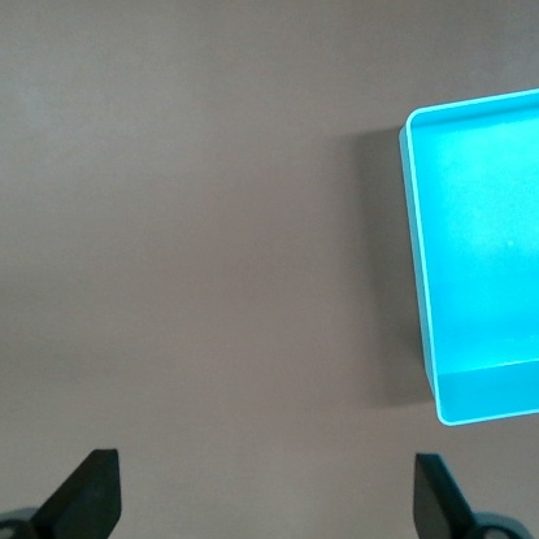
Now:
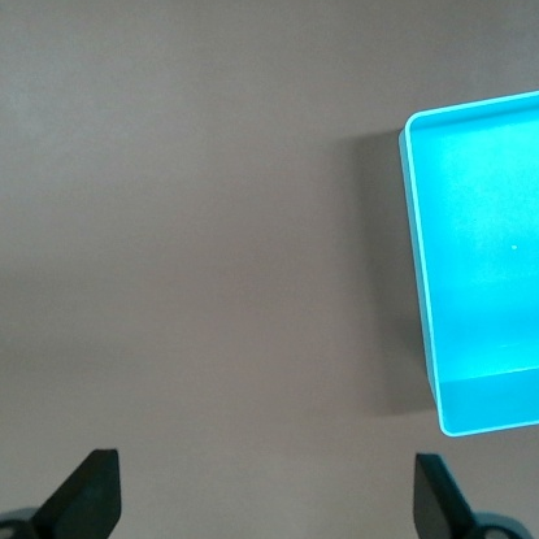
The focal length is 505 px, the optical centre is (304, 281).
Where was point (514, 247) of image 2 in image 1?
[511, 243]
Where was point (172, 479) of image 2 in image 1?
[173, 470]
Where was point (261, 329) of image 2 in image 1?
[263, 321]
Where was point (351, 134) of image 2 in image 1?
[353, 131]
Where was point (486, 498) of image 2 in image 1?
[483, 490]
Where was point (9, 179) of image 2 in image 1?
[17, 172]
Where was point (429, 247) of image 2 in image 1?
[428, 242]
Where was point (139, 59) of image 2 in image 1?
[147, 55]
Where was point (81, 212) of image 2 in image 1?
[87, 205]
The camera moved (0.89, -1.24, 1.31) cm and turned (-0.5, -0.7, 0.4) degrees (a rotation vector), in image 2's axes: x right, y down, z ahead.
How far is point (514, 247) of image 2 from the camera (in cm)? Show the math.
Same point in image 1: (511, 243)
Lens distortion: small
Without the rotation = (511, 243) rotated by (0.5, 0.7, -0.4) degrees = (518, 237)
Shift in y = 237 − 247 = -10 px
Pixels from centre = 237 − 281 = -44 px
Depth = (focal length × move down − pixels from centre × move ahead) / shift = (505 × (-1.24) − (-44) × 1.31) / (-10) = (-626.2 − (-57.64)) / (-10) = -568.56 / (-10) = 56.9 cm
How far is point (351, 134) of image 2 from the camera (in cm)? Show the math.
Same point in image 1: (353, 131)
Lens distortion: small
Without the rotation = (353, 131) rotated by (0.5, 0.7, -0.4) degrees = (358, 126)
Shift in y = 126 − 134 = -8 px, too small to triangulate
Estimated depth ≈ 53.4 cm
